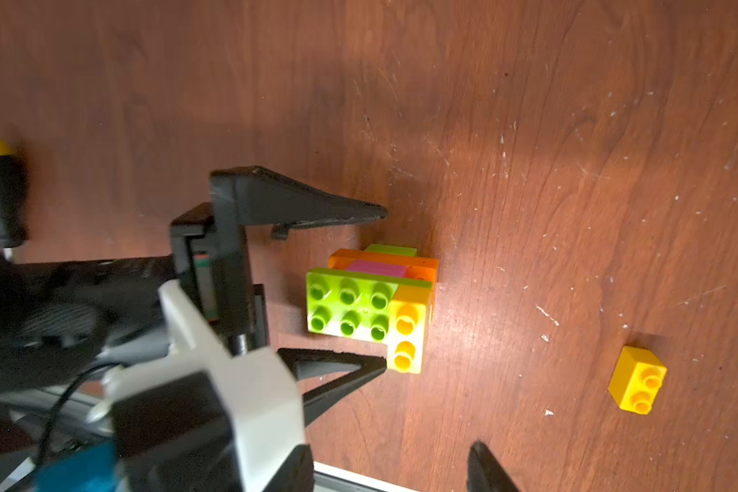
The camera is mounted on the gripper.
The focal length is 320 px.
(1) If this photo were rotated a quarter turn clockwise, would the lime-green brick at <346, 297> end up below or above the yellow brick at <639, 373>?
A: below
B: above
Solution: B
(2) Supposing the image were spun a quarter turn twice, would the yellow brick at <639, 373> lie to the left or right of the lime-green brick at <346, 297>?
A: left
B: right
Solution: A
